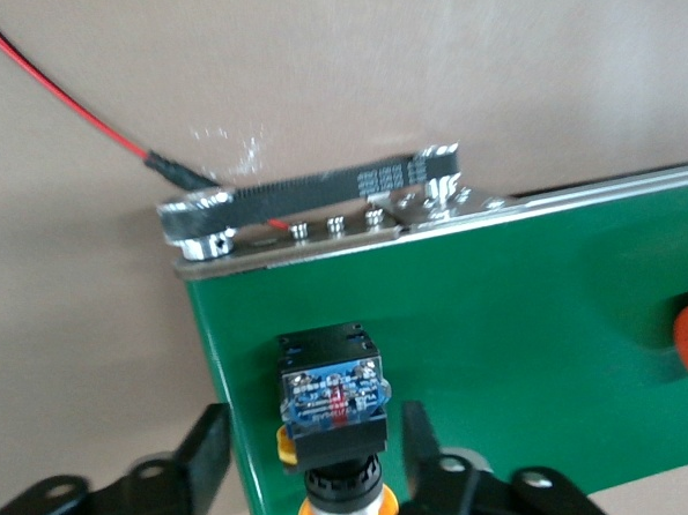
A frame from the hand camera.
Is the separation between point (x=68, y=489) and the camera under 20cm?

Yes

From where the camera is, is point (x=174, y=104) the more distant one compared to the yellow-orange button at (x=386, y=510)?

Yes

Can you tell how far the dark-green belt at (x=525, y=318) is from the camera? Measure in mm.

About 186mm

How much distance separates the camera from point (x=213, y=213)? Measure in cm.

About 15.2cm

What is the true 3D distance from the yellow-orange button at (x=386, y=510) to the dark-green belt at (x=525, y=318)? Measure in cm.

About 9.3cm

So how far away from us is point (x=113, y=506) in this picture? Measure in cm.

About 10.6cm

